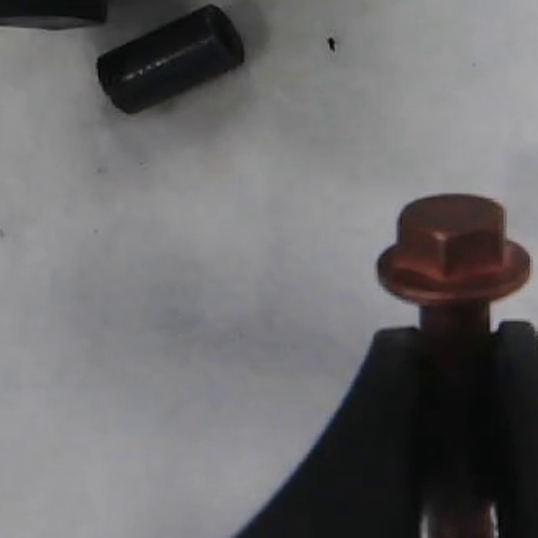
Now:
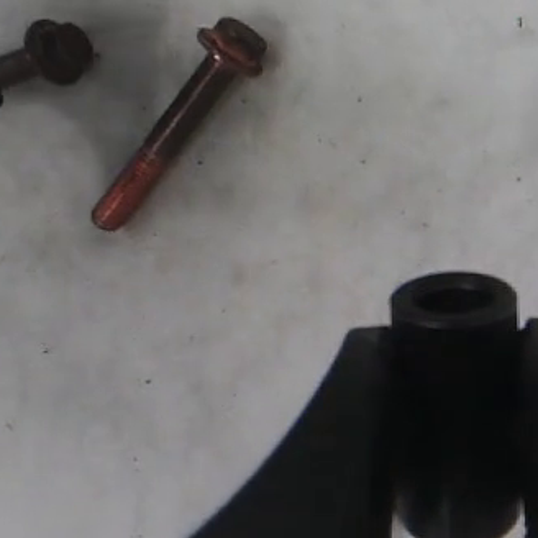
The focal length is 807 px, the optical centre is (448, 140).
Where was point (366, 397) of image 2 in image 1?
on the gripper
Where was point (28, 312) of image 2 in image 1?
out of view
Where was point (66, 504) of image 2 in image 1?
out of view
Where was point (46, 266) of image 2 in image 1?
out of view
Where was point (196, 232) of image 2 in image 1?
out of view
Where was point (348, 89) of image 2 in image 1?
out of view
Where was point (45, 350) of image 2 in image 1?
out of view
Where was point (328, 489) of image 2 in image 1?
on the gripper
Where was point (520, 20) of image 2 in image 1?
out of view
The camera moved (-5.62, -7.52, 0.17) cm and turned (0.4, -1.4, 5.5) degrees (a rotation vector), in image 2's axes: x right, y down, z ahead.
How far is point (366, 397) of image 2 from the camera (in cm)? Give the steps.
Same point in image 1: it moves with the camera, so can't triangulate
Depth ≈ 9.5 cm
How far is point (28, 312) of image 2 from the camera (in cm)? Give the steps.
Same point in image 1: out of view, so can't triangulate
Depth ≈ 22.9 cm
